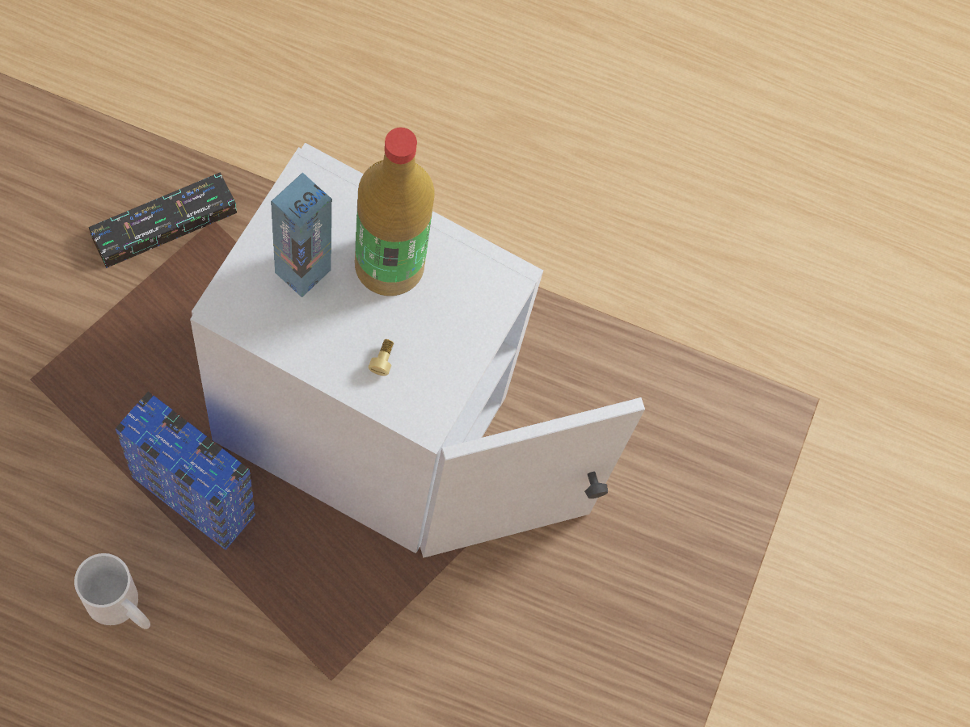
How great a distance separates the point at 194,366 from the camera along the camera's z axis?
8.098ft

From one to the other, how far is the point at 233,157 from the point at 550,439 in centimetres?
156.7

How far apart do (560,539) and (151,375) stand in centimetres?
56.9

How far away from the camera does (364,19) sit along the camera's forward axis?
11.660 feet

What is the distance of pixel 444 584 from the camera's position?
240.3cm

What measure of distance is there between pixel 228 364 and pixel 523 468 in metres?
0.347

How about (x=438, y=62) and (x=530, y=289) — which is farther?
(x=438, y=62)

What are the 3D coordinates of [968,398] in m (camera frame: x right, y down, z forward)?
(0.866, 0.063, 3.404)

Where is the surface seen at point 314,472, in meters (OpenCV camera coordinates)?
(-0.207, 0.133, 2.316)

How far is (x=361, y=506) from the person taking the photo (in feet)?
7.680

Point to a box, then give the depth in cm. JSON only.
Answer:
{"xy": [187, 470], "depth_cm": 220.4}

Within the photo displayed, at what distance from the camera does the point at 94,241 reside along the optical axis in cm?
248.3

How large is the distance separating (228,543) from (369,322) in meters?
0.480

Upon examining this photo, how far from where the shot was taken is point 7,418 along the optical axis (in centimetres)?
242.7

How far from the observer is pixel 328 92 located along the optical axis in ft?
11.478

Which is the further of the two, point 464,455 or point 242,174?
point 242,174

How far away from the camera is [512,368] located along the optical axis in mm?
2360

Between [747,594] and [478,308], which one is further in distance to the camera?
[747,594]
